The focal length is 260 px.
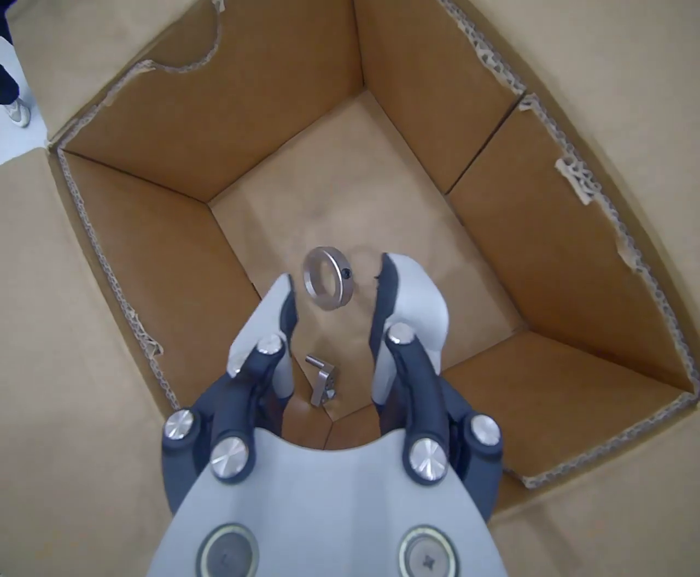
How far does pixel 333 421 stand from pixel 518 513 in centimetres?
20.4

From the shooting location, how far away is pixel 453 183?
21.9 centimetres

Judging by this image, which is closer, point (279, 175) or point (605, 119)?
point (605, 119)

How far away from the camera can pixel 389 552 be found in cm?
4.4

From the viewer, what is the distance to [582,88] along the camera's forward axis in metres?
0.088

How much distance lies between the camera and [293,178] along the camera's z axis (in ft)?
0.924

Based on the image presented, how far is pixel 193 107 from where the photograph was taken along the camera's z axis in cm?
18.8

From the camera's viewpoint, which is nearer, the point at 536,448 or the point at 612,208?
the point at 612,208

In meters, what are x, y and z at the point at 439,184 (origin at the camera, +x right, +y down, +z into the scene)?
(0.096, -0.091, 0.248)

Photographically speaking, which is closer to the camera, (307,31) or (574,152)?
(574,152)

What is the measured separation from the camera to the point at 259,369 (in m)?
0.081

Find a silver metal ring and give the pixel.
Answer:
[326, 277]

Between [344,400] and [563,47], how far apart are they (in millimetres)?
302

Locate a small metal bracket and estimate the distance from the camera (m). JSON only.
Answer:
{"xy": [322, 381], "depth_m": 0.261}

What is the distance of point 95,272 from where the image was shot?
0.476 ft

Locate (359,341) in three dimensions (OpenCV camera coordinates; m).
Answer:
(0.019, 0.066, 0.272)

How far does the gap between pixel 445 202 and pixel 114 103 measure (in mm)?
269

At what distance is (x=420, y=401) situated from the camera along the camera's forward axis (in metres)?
0.069

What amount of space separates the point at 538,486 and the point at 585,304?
103 millimetres
